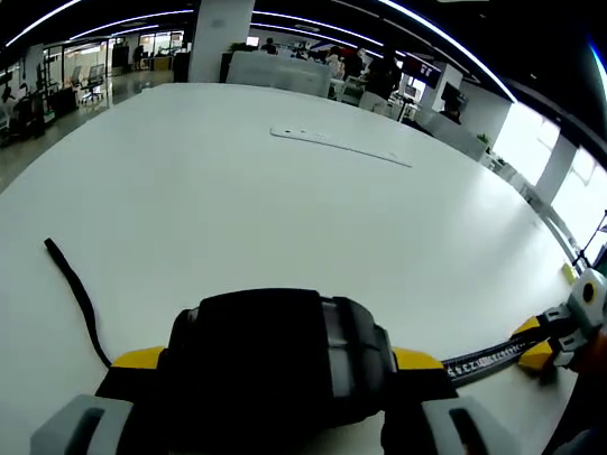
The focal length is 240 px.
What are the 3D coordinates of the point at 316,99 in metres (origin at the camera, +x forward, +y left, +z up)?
(0.838, -0.059, 0.507)

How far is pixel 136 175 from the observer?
0.22 metres

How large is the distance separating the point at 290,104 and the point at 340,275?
59.4 centimetres

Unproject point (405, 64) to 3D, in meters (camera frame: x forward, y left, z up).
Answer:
(2.707, -1.564, 2.477)

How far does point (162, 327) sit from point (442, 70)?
705.2 centimetres

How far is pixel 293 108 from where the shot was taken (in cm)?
59.3

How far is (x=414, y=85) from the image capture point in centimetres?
296.9

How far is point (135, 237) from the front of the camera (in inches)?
6.17

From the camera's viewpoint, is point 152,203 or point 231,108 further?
point 231,108

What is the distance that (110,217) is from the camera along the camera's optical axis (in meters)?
0.16

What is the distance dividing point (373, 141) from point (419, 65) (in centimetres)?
352.6

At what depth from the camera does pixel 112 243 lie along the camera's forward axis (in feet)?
0.47

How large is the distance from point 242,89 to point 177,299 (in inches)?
31.60

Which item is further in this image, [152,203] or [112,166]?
[112,166]

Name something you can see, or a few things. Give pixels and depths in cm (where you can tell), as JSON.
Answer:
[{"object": "white power strip", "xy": [341, 146], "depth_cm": 42.3}, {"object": "black tape measure case", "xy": [269, 358], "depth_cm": 5.6}, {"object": "blade", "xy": [488, 359]}]

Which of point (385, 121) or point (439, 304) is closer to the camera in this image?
point (439, 304)

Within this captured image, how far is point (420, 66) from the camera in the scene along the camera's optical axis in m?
2.67

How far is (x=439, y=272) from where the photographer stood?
0.22 metres
